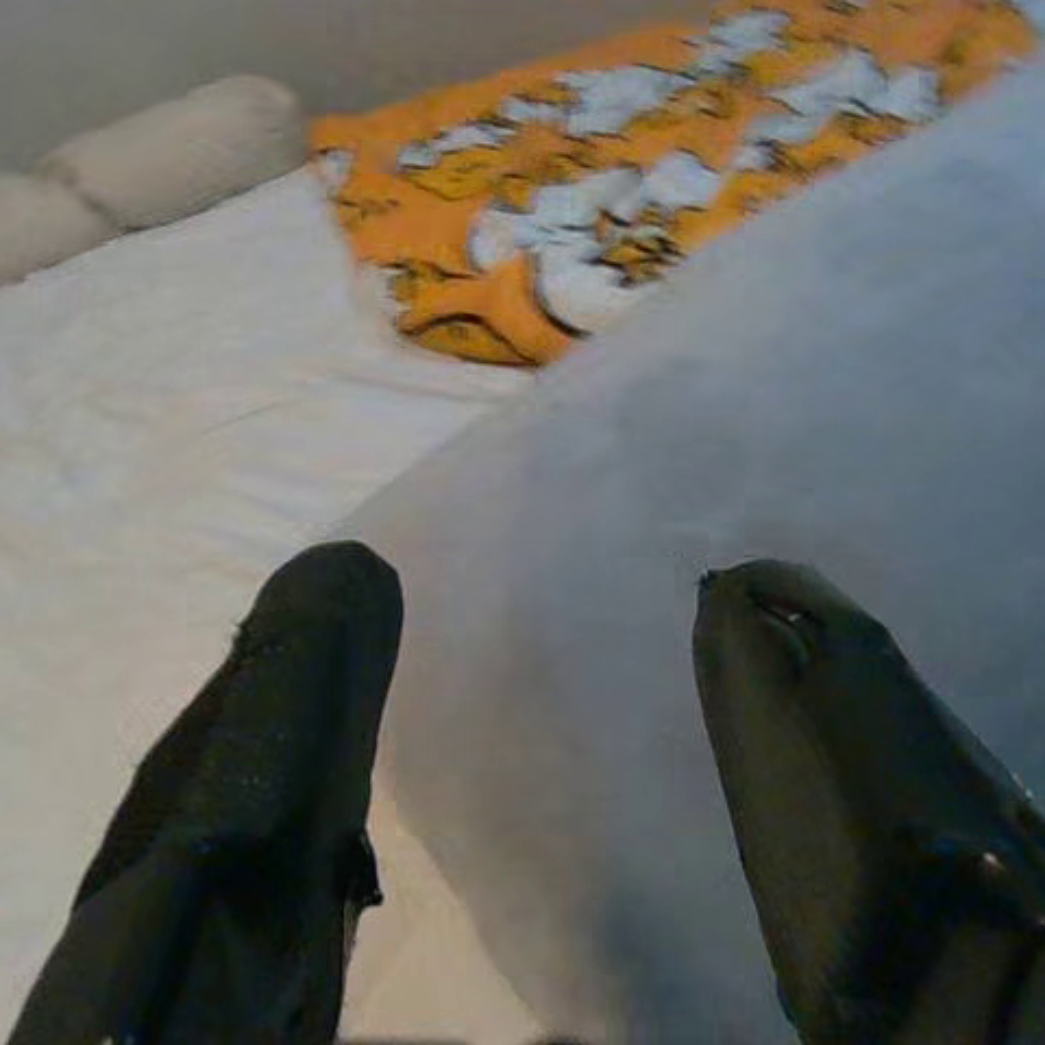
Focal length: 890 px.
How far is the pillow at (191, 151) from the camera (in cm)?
99.7
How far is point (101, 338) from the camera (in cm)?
77.4
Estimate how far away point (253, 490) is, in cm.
51.7
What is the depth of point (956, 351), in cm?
18.6
